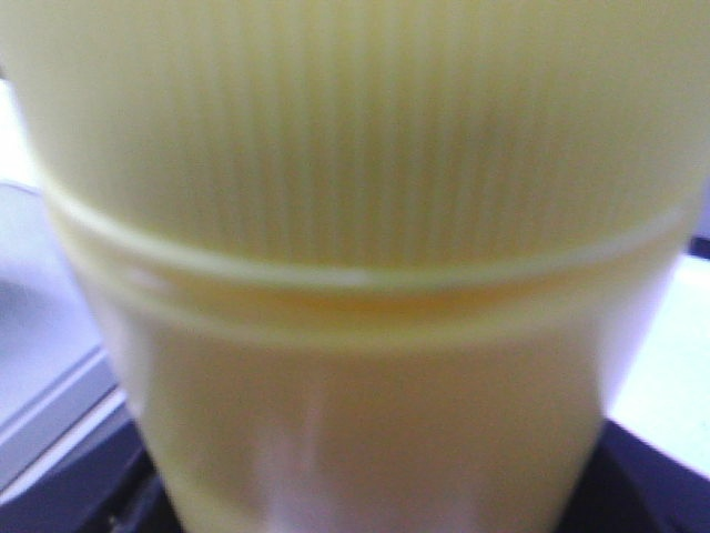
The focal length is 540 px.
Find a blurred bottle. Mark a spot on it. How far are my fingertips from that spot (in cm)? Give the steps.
Where the fingertips would meet: pixel (365, 403), depth ≈ 11.7 cm
Blurred bottle: pixel (355, 268), depth ≈ 12.4 cm
Ahead = object depth − fingertip depth = 12.4 − 11.7 = 0.7 cm
Right of the fingertips ≈ -0.2 cm
Down from the fingertips ≈ -2.9 cm
Distance = √(ahead² + right² + down²) = √(0.7² + (-0.2)² + (-2.9)²) = 3.0 cm
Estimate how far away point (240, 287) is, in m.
0.124
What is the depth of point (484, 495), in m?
0.099
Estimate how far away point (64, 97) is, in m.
0.129
